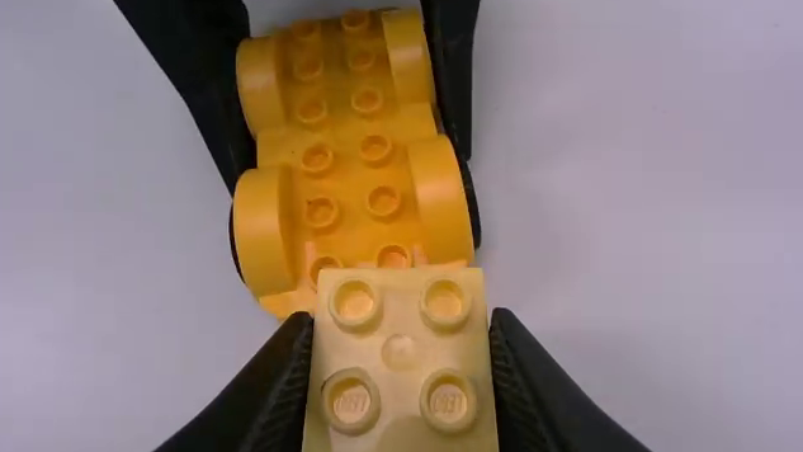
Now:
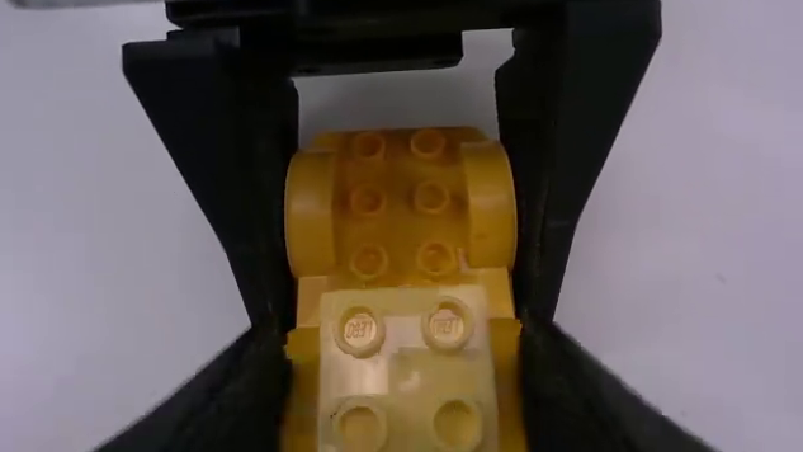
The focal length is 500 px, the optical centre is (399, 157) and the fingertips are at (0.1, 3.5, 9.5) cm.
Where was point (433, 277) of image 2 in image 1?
[366, 115]
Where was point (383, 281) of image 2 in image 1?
[325, 124]
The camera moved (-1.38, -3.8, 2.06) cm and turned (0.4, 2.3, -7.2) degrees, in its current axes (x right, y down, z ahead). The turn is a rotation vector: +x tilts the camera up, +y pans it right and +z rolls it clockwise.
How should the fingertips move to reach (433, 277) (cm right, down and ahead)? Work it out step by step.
Match in image 1: (366, 115)
Lens distortion: small
Without the rotation = (366, 115) rotated by (-0.4, -2.3, 7.2) degrees = (351, 113)
Shift in y = 113 - 277 = -164 px
Pixels from centre = 113 - 157 = -44 px
Depth = (focal length · move down - pixels from centre · move ahead) / shift = (500 · (-3.8) - (-44) · 2.06) / (-164) = (-1900 - (-90.64)) / (-164) = -1809.36 / (-164) = 11.0 cm
Right of the camera = (x - centre x) · depth / focal length = (433 - 399) · 11.0 / 500 = 0.7 cm
Down from the camera = (y - centre y) · depth / focal length = (277 - 157) · 11.0 / 500 = 2.6 cm
From the fingertips = (right, down, depth) - fingertips = (0.7, 2.6, 11.0) - (0.1, 3.5, 9.5) = (0.6, -0.9, 1.5) cm
Between the fingers? no
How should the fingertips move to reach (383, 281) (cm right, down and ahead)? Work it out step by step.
Match in image 1: (325, 124)
Lens distortion: small
Without the rotation = (325, 124) rotated by (-0.4, -2.3, 7.2) degrees = (309, 117)
Shift in y = 117 - 281 = -164 px
Pixels from centre = 117 - 157 = -40 px
Depth = (focal length · move down - pixels from centre · move ahead) / shift = (500 · (-3.8) - (-40) · 2.06) / (-164) = (-1900 - (-82.4)) / (-164) = -1817.6 / (-164) = 11.1 cm
Right of the camera = (x - centre x) · depth / focal length = (383 - 399) · 11.1 / 500 = -0.4 cm
Down from the camera = (y - centre y) · depth / focal length = (281 - 157) · 11.1 / 500 = 2.8 cm
From the fingertips = (right, down, depth) - fingertips = (-0.4, 2.8, 11.1) - (0.1, 3.5, 9.5) = (-0.5, -0.7, 1.6) cm
Between the fingers? no
